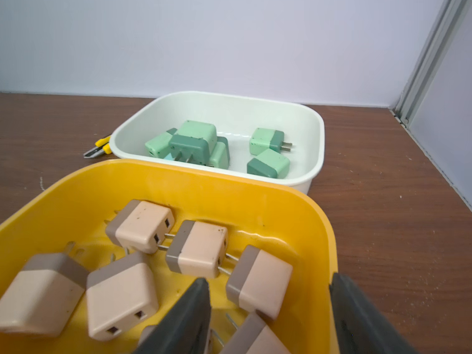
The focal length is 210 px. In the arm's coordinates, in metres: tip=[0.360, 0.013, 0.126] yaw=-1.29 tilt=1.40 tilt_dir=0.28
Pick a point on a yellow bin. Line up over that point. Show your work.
Yellow bin: at (271, 218)
Where the gripper would land: (263, 350)
Offset right in the picture ~ 0.008 m
Offset up in the picture ~ 0.096 m
Picture right, in the arm's axes = (cos(yaw), sin(yaw)) = (cos(-1.29), sin(-1.29)) = (0.277, -0.961)
Picture up, in the arm's axes = (-sin(yaw), cos(yaw)) = (0.961, 0.277)
Move = offset right * picture right + offset up * picture up = 0.008 * (0.277, -0.961) + 0.096 * (0.961, 0.277) = (0.094, 0.019) m
Target = tip + move = (0.360, 0.013) + (0.094, 0.019) = (0.454, 0.032) m
Distance to move = sqrt(0.094**2 + 0.019**2) = 0.096 m
Lined up already (within 0.02 m)? 0.096 >= 0.02, so no
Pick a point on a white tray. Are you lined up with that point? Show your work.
White tray: at (236, 114)
Where the gripper would land: (263, 350)
Offset right in the picture ~ -0.044 m
Offset up in the picture ~ 0.273 m
Picture right, in the arm's axes = (cos(yaw), sin(yaw)) = (cos(-1.29), sin(-1.29)) = (0.277, -0.961)
Picture up, in the arm's axes = (-sin(yaw), cos(yaw)) = (0.961, 0.277)
Move = offset right * picture right + offset up * picture up = -0.044 * (0.277, -0.961) + 0.273 * (0.961, 0.277) = (0.250, 0.118) m
Target = tip + move = (0.360, 0.013) + (0.250, 0.118) = (0.610, 0.131) m
Distance to move = sqrt(0.250**2 + 0.118**2) = 0.276 m
Lined up (within 0.02 m)? 0.276 >= 0.02, so no
